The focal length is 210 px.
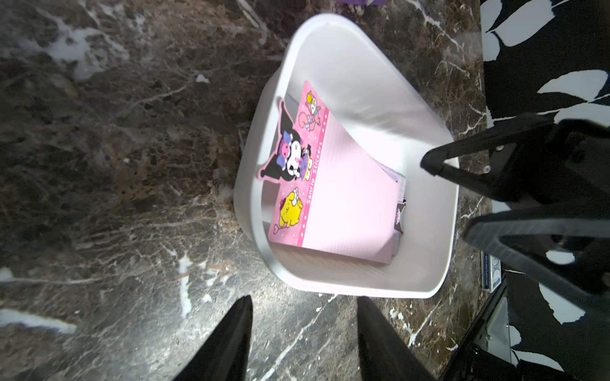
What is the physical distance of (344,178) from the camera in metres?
0.218

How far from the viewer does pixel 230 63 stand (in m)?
0.164

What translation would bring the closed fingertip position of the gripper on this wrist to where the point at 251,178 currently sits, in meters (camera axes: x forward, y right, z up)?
(0.013, -0.025, 0.054)

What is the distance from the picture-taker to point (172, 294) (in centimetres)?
14.1

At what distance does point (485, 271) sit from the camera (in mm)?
481

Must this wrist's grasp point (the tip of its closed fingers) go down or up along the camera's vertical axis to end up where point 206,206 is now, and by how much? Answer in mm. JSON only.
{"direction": "up", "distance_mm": 36}

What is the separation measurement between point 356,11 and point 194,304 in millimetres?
316

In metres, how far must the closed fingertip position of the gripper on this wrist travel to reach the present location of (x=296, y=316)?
0.121

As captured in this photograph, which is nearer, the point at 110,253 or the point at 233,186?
the point at 110,253

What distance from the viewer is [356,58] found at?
16.4 centimetres

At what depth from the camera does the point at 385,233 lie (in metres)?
0.257

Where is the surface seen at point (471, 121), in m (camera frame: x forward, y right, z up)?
(0.460, 0.370, 0.128)

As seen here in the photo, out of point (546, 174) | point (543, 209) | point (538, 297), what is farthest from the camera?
point (538, 297)

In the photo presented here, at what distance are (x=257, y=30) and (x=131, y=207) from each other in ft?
0.510

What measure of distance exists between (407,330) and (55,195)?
396 millimetres

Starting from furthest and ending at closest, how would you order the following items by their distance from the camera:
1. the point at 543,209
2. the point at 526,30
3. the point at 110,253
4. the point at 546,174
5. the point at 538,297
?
1. the point at 538,297
2. the point at 526,30
3. the point at 546,174
4. the point at 110,253
5. the point at 543,209

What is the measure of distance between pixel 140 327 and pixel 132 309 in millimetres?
12

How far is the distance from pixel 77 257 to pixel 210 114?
4.30 inches

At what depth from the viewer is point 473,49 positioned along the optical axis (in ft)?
1.527

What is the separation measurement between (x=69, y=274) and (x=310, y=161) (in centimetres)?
14.7

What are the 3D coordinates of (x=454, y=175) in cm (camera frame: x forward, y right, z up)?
(16.7, 12.1, 0.7)

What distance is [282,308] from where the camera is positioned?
0.190 m

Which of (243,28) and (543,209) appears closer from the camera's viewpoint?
(543,209)

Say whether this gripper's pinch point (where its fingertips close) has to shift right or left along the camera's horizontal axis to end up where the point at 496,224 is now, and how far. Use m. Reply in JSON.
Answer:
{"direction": "right", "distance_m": 0.097}

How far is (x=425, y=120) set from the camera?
221 millimetres

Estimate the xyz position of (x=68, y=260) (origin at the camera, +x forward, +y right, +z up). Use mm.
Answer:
(114, -124, -38)
